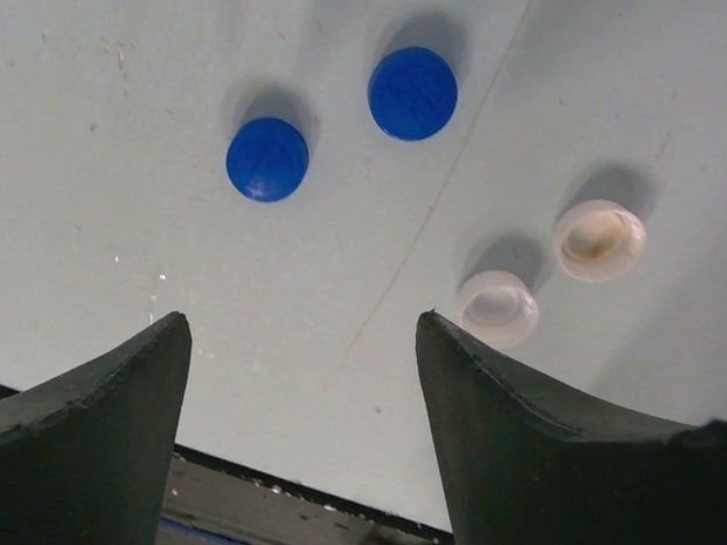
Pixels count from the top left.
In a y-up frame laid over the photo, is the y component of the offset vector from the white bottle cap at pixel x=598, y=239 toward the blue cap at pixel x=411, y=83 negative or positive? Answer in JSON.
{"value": "positive"}
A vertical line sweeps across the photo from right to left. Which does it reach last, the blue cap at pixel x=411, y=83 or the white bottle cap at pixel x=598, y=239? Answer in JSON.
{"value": "the blue cap"}
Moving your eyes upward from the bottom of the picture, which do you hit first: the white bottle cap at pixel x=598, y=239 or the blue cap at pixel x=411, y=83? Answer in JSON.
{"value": "the white bottle cap"}
